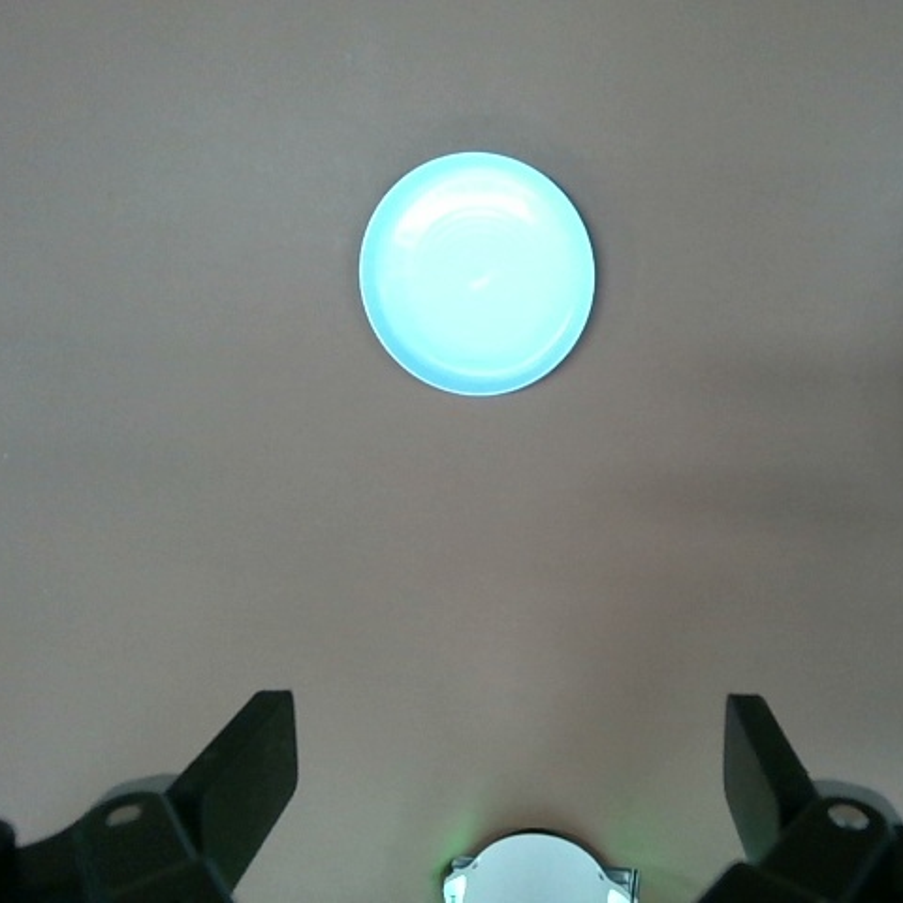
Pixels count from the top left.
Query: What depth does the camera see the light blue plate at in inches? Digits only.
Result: 22.5
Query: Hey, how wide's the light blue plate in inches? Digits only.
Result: 7.2
